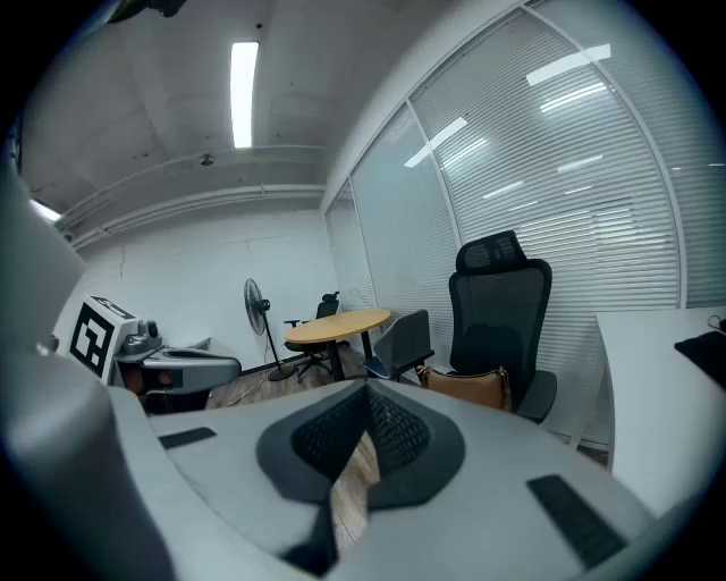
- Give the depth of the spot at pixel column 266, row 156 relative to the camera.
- 7.2 ft
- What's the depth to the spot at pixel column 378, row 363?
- 4.3 ft
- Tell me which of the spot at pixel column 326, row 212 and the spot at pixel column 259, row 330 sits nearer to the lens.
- the spot at pixel column 259, row 330
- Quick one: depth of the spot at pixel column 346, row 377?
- 6.6 ft
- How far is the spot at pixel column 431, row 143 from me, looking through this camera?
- 3.0 ft
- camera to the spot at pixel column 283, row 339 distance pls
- 8.8 ft
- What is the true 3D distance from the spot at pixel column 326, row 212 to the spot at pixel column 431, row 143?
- 7.5 ft
